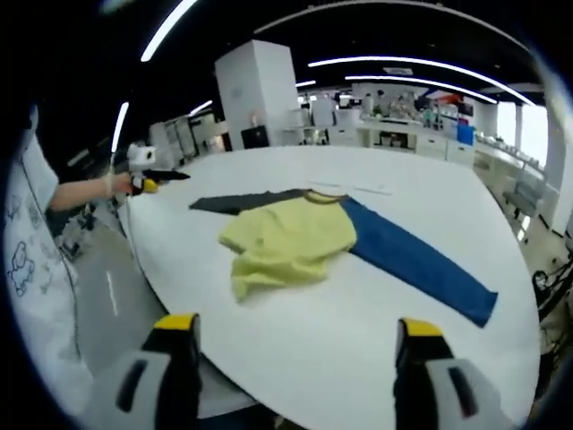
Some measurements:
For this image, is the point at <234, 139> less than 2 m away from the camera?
No.

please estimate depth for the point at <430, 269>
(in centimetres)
Its depth is about 27.6 cm.

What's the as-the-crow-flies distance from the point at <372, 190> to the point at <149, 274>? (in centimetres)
It's about 68.9 cm.

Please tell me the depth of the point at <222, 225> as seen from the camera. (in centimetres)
51.1 cm from the camera.

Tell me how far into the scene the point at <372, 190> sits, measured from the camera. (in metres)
I'd say 0.549 m.

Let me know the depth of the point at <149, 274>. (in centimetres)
About 37.3 cm.

